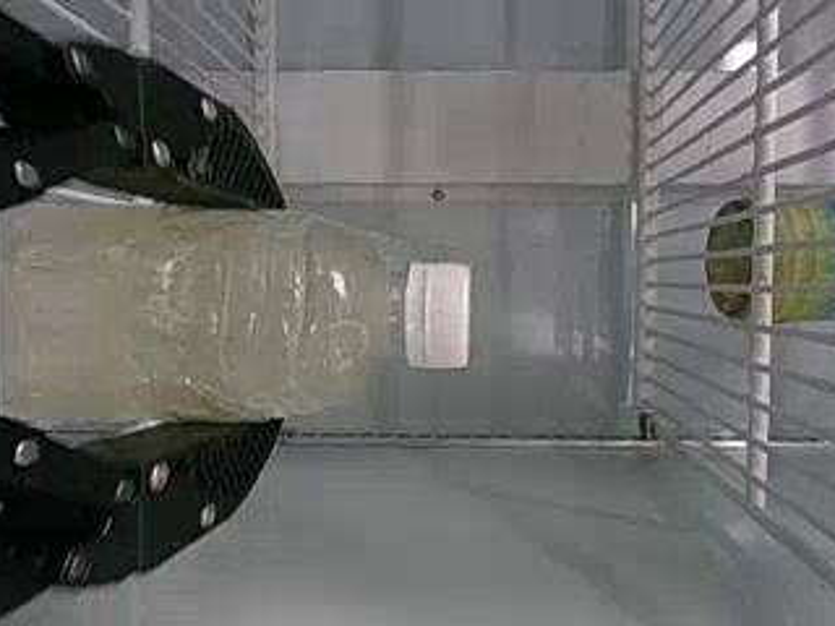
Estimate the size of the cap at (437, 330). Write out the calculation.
Physical size ≈ 2.9 cm
Edge pixels: (437, 264), (437, 369)
Apparent size = 369 − 264 = 105 px
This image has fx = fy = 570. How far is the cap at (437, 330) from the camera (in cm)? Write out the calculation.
Distance from the camera = focal length × physical size ÷ apparent size = 570 × 2.9 ÷ 105 = 15.7 cm
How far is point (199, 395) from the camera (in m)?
0.152
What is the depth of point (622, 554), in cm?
24.8
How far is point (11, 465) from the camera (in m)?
0.092
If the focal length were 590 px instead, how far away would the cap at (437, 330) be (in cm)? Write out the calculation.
Distance from the camera = focal length × physical size ÷ apparent size = 590 × 2.9 ÷ 105 = 16.3 cm
